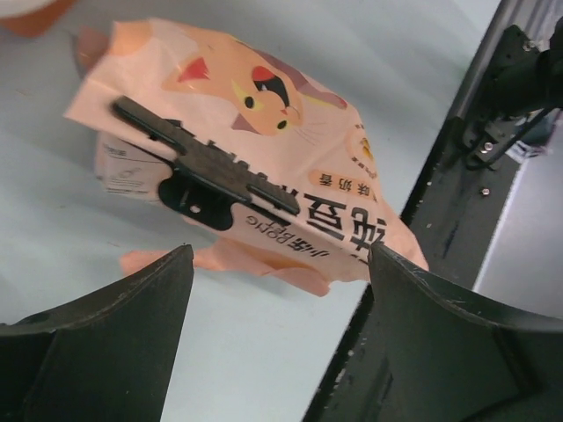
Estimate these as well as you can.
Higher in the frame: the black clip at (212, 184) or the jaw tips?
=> the black clip at (212, 184)
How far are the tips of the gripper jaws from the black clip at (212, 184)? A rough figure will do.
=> 5 cm
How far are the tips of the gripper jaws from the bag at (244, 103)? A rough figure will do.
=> 10 cm
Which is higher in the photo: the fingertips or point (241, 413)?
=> the fingertips
